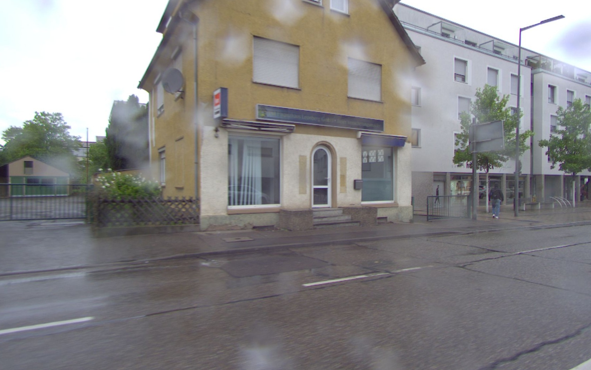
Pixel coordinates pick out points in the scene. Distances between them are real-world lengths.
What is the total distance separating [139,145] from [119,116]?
2.67 m

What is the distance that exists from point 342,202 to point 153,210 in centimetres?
662

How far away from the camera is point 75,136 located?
225 ft

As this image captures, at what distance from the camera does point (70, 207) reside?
11.2m

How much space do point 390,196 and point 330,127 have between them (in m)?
4.16

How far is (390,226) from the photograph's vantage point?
12146mm

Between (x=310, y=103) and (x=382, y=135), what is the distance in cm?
343

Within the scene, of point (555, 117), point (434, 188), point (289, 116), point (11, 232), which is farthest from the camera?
point (555, 117)

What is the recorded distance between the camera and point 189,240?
9.89 m

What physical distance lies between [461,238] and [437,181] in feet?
62.2

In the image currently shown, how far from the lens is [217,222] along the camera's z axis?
1047 centimetres

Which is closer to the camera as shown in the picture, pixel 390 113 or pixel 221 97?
pixel 221 97

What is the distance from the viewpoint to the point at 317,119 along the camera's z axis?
40.5 feet

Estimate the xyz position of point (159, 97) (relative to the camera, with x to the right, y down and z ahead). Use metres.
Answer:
(-5.99, -3.70, 15.12)

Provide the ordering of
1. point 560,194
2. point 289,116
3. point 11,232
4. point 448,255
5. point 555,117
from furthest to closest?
point 560,194
point 555,117
point 289,116
point 11,232
point 448,255

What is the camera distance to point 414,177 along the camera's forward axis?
26.4 metres

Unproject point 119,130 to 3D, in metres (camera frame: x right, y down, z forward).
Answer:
(-13.43, -3.99, 26.12)

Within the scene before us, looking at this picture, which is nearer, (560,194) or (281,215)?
(281,215)

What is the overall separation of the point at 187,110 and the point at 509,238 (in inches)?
413

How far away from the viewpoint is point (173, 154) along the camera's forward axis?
42.9 ft

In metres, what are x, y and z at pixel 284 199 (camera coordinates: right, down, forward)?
(-0.37, 0.47, 11.72)

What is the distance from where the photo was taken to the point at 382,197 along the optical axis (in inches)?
573
